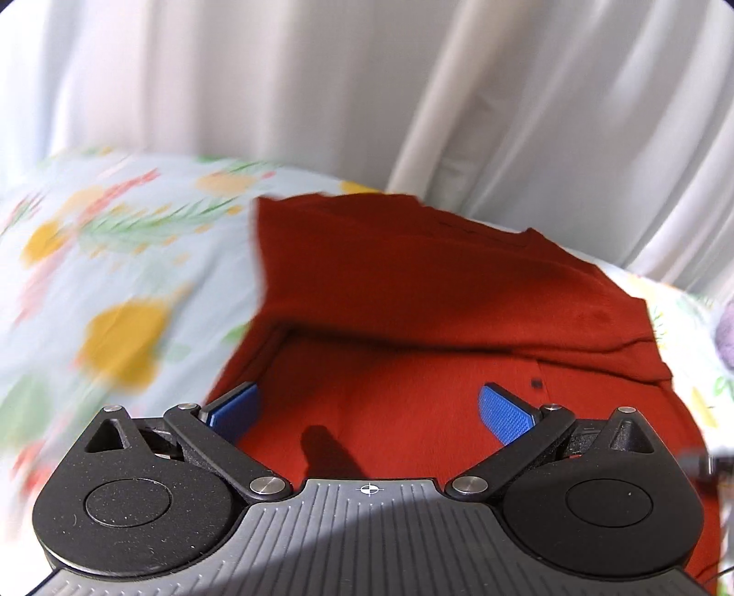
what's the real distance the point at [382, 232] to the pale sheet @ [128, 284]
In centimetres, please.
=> 23.7 centimetres
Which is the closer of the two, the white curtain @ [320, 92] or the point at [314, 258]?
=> The point at [314, 258]
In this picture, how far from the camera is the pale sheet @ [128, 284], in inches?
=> 8.7 inches
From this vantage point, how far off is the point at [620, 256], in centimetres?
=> 50.7 centimetres
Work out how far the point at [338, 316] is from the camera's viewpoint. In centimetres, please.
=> 23.7 centimetres
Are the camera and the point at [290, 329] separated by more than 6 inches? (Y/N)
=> Y
